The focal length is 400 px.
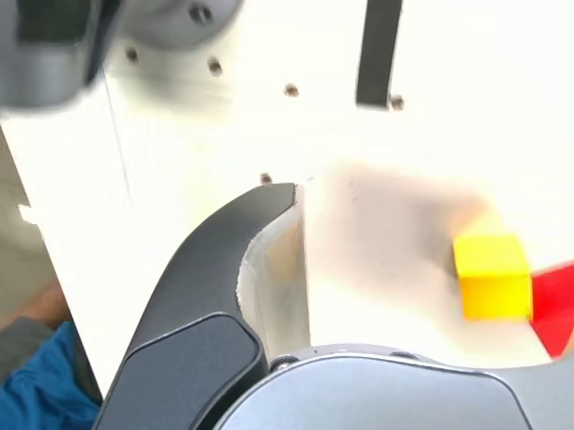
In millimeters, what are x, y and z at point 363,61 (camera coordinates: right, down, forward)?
(44, -89, 229)

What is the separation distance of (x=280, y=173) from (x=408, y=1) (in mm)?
131

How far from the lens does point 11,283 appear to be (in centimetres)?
173.0

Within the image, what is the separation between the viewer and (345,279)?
31.7cm

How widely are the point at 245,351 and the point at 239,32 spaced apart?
21.6cm

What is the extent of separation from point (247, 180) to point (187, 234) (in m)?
0.083

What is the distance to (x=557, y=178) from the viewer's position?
23.3 centimetres

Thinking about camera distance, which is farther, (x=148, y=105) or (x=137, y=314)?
(x=137, y=314)

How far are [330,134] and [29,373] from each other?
92.6 cm

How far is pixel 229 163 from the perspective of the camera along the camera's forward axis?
28.8cm

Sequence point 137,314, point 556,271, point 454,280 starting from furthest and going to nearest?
point 137,314, point 454,280, point 556,271

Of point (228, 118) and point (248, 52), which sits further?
point (228, 118)

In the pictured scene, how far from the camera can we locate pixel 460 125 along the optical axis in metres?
0.232

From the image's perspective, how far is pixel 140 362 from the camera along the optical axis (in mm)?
70

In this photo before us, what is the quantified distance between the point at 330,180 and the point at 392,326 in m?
0.143

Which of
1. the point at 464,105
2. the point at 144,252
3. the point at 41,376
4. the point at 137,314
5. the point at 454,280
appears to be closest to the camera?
the point at 464,105

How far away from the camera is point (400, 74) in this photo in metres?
0.227

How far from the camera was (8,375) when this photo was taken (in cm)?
88.0

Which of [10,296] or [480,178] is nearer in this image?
[480,178]

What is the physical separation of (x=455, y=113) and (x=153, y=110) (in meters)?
0.200

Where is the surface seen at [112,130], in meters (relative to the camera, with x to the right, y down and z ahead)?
(-0.130, -0.063, 0.299)

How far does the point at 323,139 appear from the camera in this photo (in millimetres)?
260

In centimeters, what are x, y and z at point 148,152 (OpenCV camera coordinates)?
(-10.4, -4.7, 30.1)
